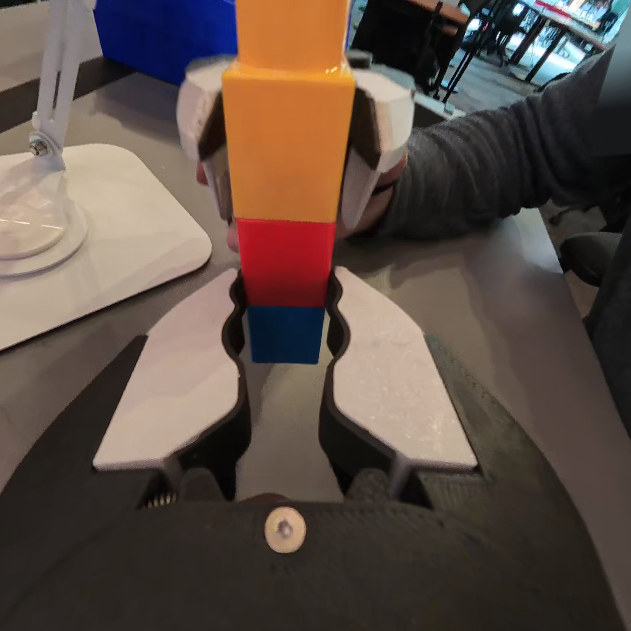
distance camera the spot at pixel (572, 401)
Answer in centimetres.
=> 29.6 cm
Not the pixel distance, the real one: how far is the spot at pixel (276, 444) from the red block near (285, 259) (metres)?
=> 0.126 m
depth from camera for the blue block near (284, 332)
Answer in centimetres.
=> 13.2 cm
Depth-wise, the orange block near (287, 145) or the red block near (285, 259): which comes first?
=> the orange block
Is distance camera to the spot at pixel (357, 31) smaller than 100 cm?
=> no
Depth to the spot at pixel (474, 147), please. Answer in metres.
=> 0.340 m
